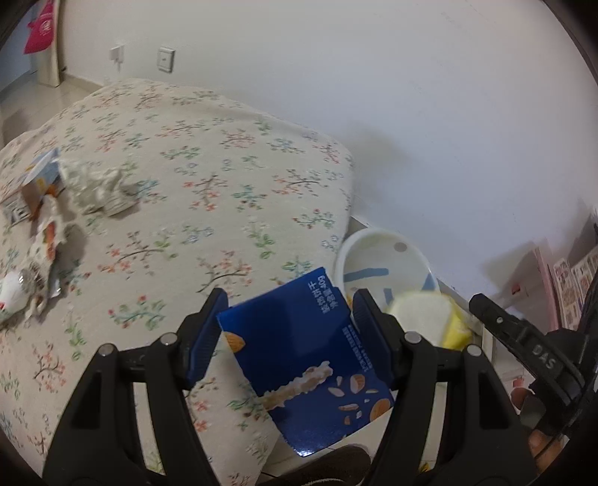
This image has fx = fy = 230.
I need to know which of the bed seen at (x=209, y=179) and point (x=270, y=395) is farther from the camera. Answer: bed seen at (x=209, y=179)
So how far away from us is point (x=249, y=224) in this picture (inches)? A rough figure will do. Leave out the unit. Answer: 10
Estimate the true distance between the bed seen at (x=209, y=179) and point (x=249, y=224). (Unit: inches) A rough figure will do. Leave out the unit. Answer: 3
